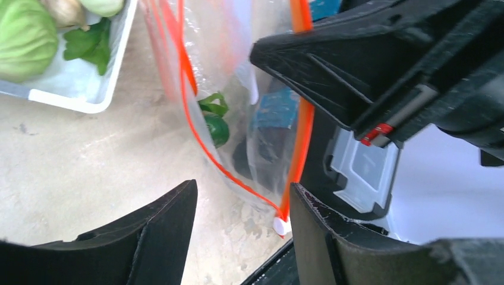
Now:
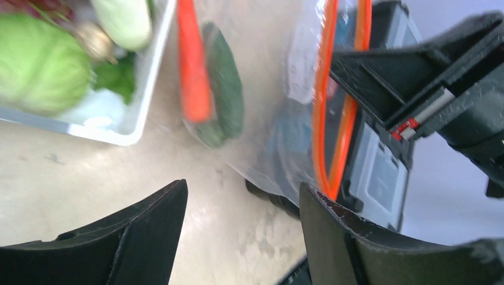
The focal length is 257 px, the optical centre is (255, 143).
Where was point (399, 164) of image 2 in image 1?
hidden
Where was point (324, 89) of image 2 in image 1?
moved
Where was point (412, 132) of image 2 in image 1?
moved
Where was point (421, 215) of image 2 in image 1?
[416, 200]
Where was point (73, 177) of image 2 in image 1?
[45, 149]
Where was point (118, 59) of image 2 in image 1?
[90, 25]
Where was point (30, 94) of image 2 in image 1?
out of view
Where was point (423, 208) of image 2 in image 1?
[419, 192]
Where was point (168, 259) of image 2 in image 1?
on the gripper
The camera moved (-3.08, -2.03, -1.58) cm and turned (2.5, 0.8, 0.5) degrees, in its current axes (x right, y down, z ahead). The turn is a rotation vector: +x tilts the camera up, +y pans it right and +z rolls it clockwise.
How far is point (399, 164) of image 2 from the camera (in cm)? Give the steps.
In image 1: hidden, so can't triangulate
Depth ≈ 40.8 cm
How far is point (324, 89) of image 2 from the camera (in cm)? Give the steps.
In image 1: it moved, so can't triangulate
Depth ≈ 21.0 cm
